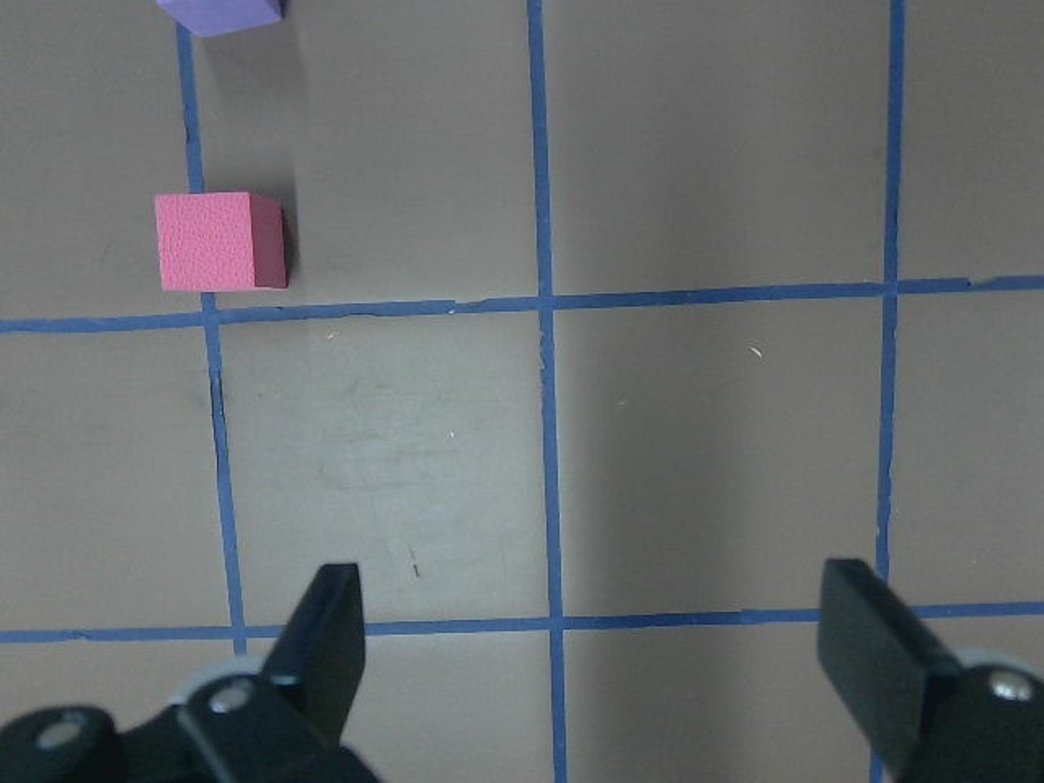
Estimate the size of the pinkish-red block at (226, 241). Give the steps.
Physical size ≈ 7.7 cm
Edge pixels: (158, 244), (282, 239)
Size in pixels = √((282 − 158)² + (244 − 239)²) = 124 px
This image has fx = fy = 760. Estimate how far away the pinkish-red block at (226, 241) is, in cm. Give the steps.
Distance = focal length × physical size / size in pixels = 760 × 7.7 / 124 = 47.2 cm
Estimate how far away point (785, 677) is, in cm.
56.9
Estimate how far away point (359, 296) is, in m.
0.537
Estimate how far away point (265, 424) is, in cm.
55.1
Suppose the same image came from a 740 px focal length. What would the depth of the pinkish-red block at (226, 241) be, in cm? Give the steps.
Distance = focal length × physical size / size in pixels = 740 × 7.7 / 124 = 46.0 cm
